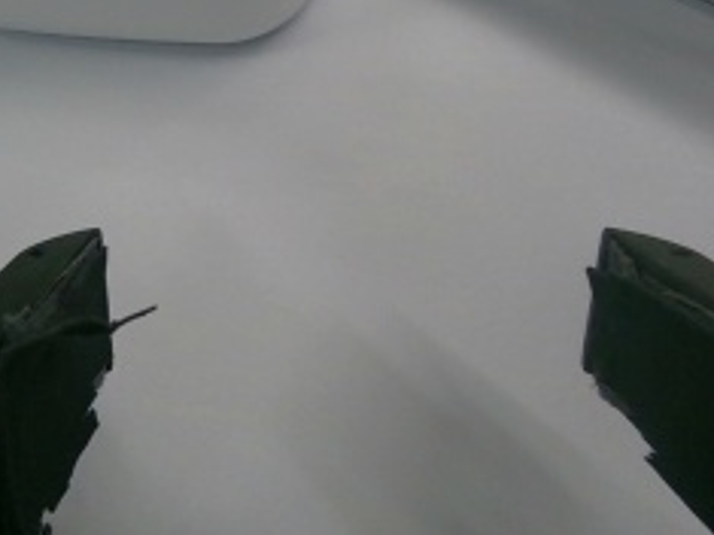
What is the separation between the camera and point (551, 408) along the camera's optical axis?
0.14 meters

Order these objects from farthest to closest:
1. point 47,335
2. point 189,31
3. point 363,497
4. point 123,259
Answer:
1. point 189,31
2. point 123,259
3. point 363,497
4. point 47,335

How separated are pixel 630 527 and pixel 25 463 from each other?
0.353ft

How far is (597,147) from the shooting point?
0.17 metres

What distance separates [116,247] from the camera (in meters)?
0.15

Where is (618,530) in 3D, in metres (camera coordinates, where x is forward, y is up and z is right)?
(0.129, -0.048, 0.047)

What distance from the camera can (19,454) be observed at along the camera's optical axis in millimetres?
69

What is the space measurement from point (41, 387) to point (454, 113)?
13.0 cm

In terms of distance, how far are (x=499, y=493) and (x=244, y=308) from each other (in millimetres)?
64

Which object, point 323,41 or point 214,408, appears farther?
point 323,41

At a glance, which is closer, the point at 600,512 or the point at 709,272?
the point at 709,272

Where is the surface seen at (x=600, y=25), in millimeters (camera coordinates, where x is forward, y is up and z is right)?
(189, 68, 68)

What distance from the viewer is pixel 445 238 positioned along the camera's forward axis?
0.516 ft

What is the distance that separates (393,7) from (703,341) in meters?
0.15

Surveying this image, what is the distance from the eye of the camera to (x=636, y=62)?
0.18 m

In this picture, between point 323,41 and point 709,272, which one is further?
point 323,41

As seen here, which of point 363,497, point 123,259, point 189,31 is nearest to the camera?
point 363,497

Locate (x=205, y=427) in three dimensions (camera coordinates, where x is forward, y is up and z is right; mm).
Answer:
(136, -33, -32)

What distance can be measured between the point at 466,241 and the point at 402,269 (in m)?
0.02

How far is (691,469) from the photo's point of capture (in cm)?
8.0

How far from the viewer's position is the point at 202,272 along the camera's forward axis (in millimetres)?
152

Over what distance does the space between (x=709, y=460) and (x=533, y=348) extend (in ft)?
0.23

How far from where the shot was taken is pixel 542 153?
169mm
